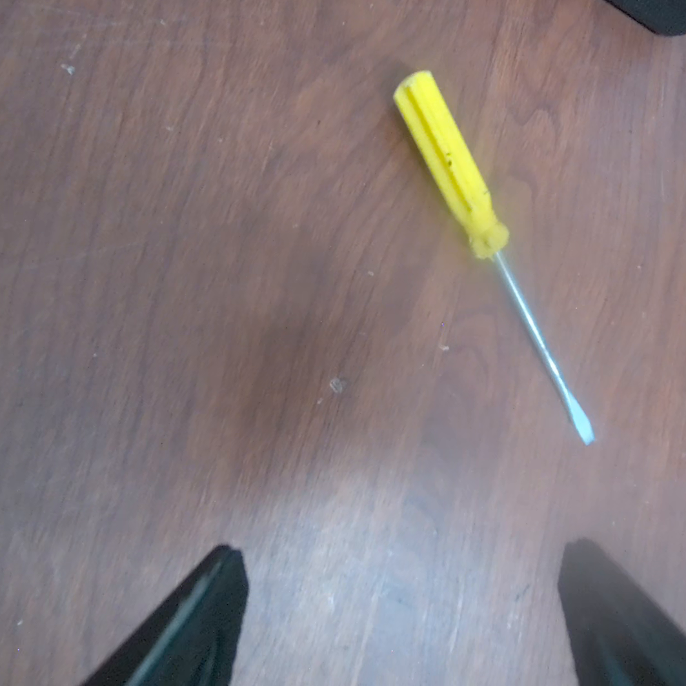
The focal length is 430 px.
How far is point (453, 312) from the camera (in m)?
0.178
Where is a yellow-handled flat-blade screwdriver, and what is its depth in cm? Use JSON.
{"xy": [419, 98], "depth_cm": 16.0}
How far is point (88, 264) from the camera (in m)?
0.138
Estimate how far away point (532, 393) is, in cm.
18.9
